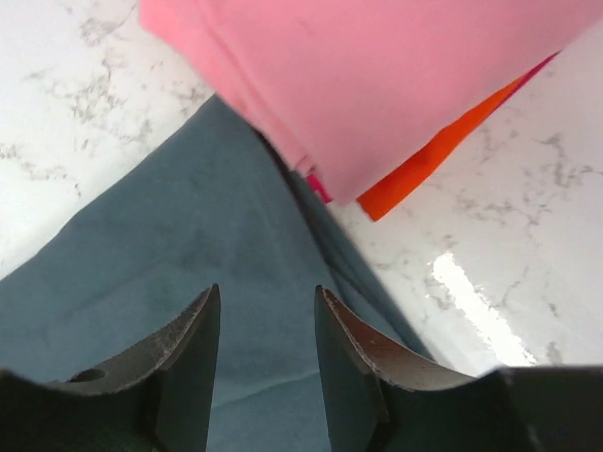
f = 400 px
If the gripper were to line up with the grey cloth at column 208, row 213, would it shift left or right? Left
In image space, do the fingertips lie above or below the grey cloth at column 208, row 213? Below
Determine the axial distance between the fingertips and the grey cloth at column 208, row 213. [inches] 3.3 in
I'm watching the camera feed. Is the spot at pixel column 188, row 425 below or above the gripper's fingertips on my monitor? Below
